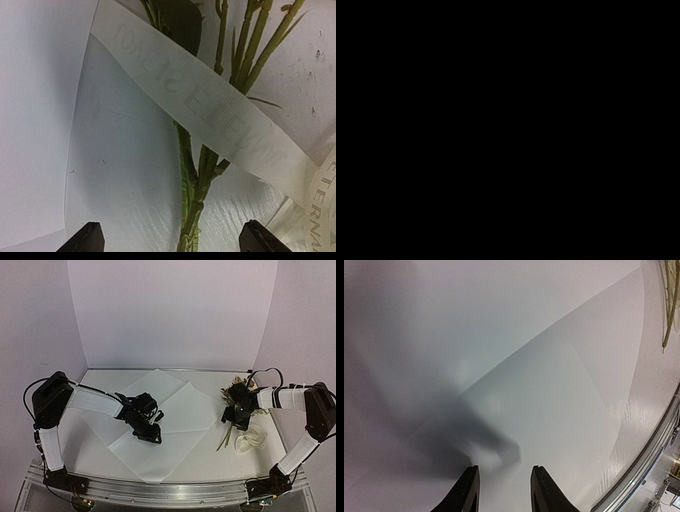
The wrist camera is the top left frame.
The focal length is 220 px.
Is the paper seen at (18,100) less than 23 centimetres from the gripper's fingertips? yes
what in-plane offset gets the end effector aligned with the flowers seen at (191,188) in the wrist cam view
A rough figure will do. right 1 centimetre, up 2 centimetres
how far forward along the approach axis is the flowers seen at (191,188) relative to the finger tips
A rough figure will do. ~1 centimetre
